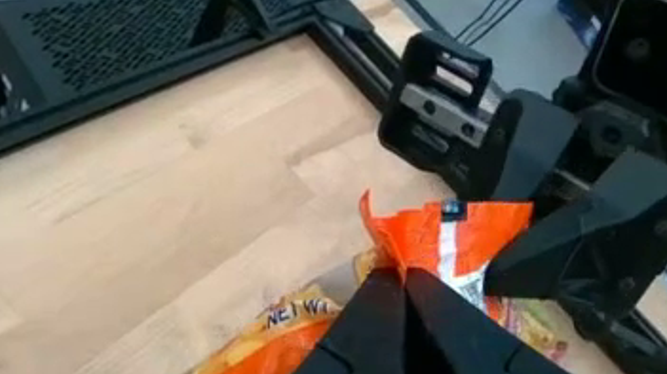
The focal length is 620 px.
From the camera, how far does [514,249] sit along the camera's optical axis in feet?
0.587

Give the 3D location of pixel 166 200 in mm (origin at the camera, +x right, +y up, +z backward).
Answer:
(-134, -11, -493)

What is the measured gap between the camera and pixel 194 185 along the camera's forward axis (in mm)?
515

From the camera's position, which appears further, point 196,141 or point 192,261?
point 196,141

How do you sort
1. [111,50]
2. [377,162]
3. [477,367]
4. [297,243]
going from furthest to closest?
1. [111,50]
2. [377,162]
3. [297,243]
4. [477,367]

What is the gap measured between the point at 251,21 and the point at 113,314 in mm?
333

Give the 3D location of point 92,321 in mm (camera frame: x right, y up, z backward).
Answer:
(-163, -91, -415)

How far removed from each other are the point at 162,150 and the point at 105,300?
14.2 cm

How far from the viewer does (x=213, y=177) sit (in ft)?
1.732

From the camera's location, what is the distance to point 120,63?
0.907m

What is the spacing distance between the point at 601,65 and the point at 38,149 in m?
0.398

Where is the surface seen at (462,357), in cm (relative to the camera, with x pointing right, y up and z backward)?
(1.5, -2.0, -7.1)

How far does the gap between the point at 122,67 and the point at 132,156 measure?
457 millimetres

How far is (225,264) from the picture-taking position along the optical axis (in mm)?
488

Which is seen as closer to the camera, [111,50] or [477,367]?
[477,367]

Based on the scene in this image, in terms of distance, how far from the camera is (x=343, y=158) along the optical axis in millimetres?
618

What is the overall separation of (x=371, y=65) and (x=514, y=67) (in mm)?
2133

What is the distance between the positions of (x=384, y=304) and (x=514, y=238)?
10.1 cm

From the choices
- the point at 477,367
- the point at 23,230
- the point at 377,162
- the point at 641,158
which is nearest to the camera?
the point at 477,367

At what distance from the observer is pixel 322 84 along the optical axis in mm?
662

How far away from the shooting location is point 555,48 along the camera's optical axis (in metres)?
2.979

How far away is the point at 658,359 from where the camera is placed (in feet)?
2.026

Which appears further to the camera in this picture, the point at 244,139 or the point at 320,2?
the point at 320,2
